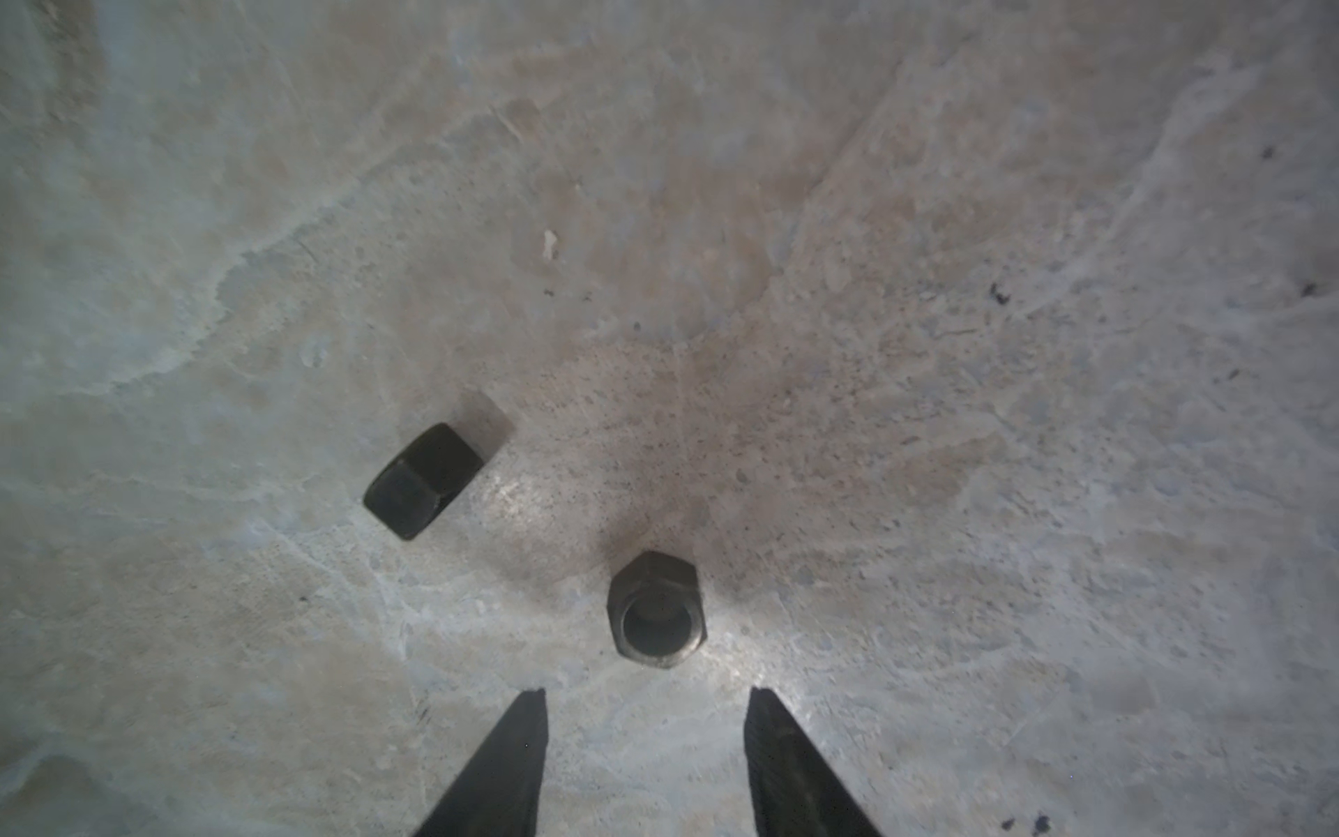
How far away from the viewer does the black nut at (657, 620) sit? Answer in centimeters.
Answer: It's about 10 centimeters away.
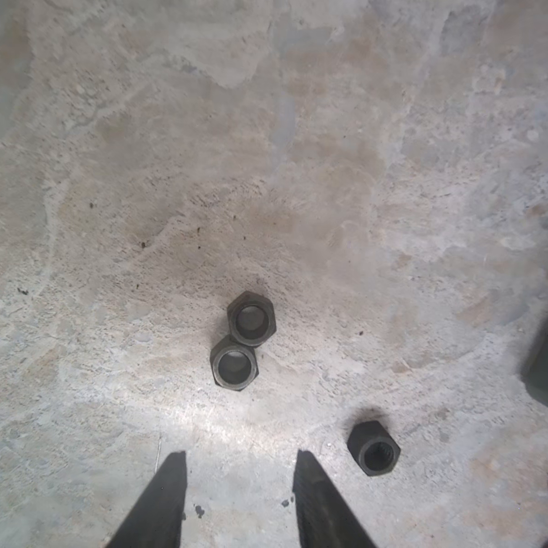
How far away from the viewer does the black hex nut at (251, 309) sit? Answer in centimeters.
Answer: It's about 14 centimeters away.
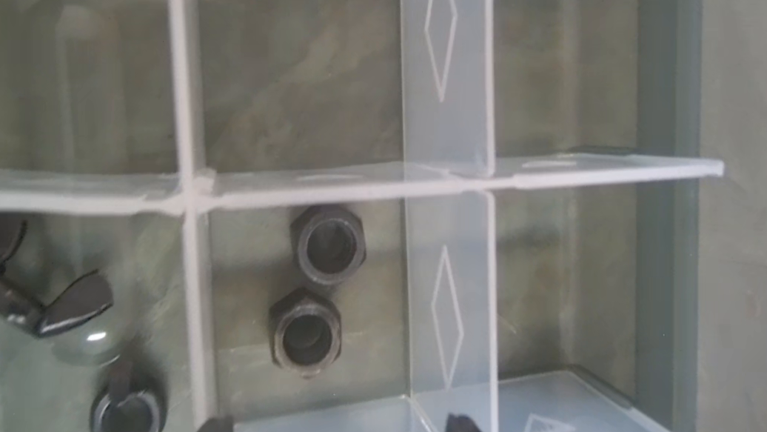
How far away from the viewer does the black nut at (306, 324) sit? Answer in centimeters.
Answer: It's about 15 centimeters away.
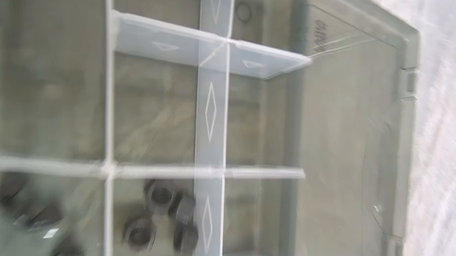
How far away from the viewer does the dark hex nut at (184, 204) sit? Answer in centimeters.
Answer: It's about 20 centimeters away.
